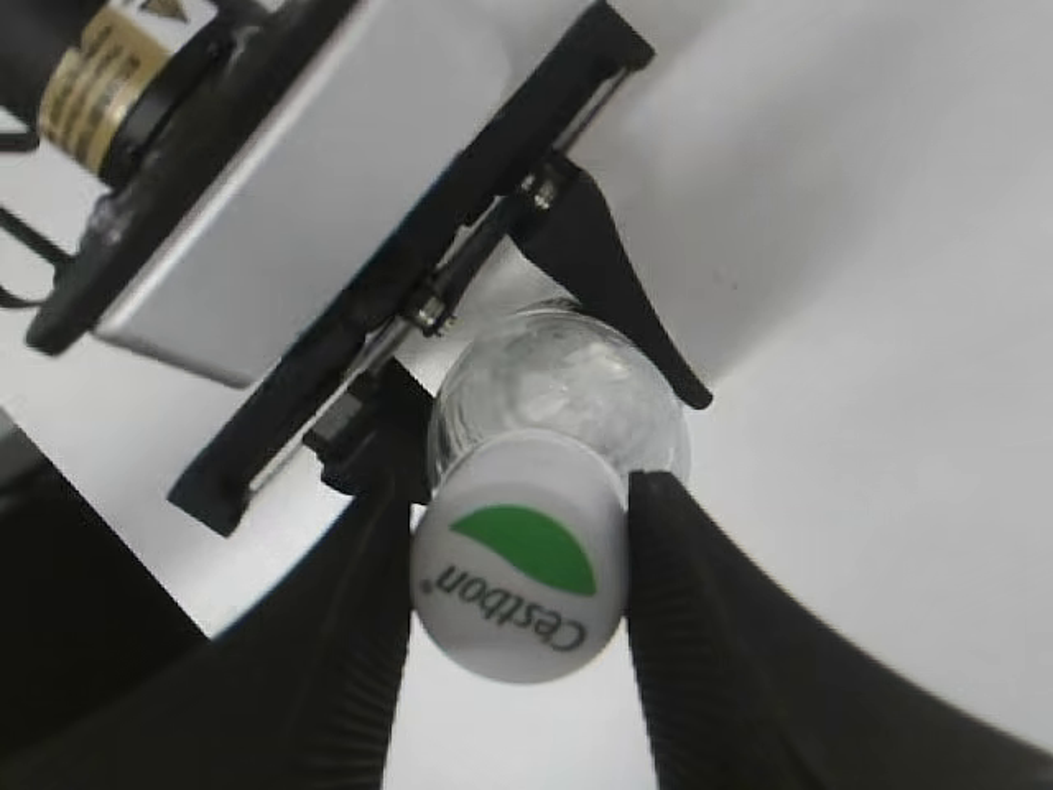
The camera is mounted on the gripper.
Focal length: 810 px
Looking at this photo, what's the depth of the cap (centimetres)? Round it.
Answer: Maybe 11 cm.
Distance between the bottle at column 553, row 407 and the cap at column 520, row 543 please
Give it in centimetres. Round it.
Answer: It's about 7 cm.
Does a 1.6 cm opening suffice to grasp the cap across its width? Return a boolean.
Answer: false
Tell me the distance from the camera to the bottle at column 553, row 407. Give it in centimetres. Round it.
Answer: About 17 cm from the camera.
